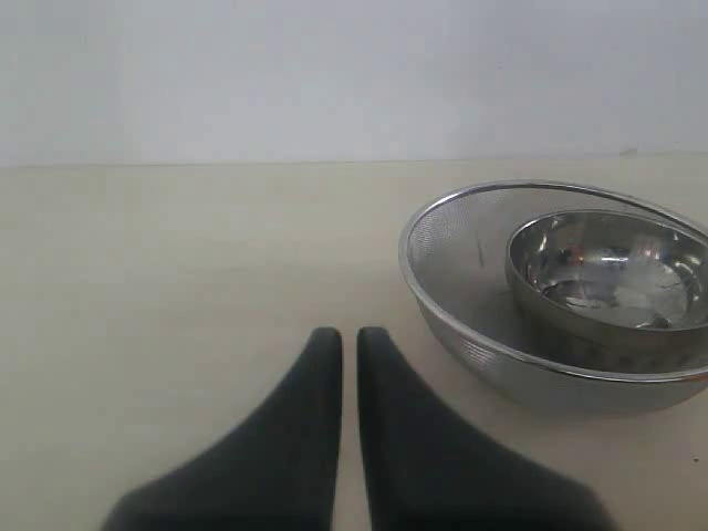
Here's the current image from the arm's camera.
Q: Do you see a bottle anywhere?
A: no
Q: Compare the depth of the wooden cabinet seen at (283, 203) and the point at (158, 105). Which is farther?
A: no wooden cabinet in view
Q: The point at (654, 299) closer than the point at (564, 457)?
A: no
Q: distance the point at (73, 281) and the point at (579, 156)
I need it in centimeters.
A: 52.9 cm
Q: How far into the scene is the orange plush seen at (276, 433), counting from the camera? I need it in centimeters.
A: not found
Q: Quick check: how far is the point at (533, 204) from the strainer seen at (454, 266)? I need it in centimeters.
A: 8.2 cm
